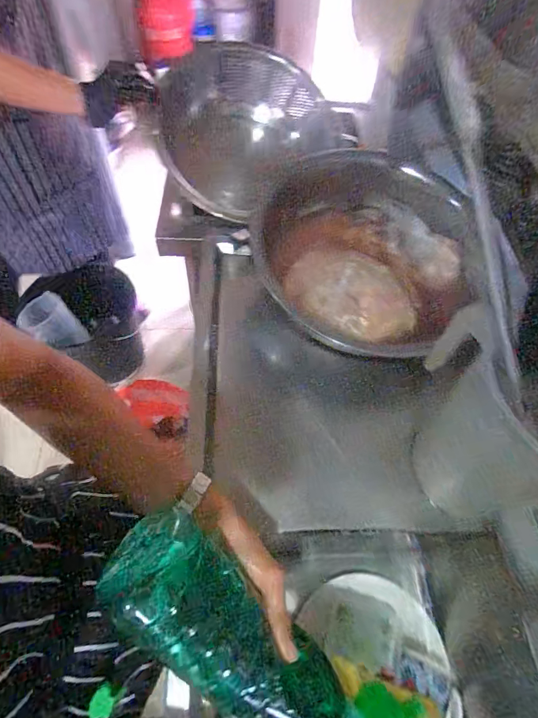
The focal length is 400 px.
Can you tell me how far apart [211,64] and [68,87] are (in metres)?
0.278

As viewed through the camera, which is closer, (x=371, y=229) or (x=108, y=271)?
(x=371, y=229)

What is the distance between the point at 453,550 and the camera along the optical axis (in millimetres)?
660

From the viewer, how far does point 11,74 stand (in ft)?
2.217

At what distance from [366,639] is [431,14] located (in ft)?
3.655

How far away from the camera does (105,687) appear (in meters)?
0.331

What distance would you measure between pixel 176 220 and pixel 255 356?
343 mm

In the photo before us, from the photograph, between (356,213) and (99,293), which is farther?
(99,293)

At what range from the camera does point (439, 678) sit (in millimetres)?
595

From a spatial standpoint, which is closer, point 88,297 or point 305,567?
point 305,567

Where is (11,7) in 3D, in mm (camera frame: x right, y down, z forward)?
(-580, -793, 895)

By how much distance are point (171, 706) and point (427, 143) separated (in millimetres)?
1123

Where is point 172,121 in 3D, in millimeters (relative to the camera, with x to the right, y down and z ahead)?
(-214, -525, 879)

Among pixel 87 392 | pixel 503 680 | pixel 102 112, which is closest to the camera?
pixel 87 392

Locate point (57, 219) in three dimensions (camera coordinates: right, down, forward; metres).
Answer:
(-0.623, -0.411, 1.169)

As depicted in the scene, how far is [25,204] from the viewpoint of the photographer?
3.660 ft

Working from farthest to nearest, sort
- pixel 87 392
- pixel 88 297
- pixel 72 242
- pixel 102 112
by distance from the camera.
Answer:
pixel 88 297 → pixel 72 242 → pixel 102 112 → pixel 87 392

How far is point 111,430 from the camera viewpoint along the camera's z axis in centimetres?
37.2

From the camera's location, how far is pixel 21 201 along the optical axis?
1107 mm

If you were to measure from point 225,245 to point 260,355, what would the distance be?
9.29 inches

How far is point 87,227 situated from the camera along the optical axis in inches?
47.98

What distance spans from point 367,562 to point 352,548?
0.109 ft

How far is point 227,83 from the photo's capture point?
2.655 ft
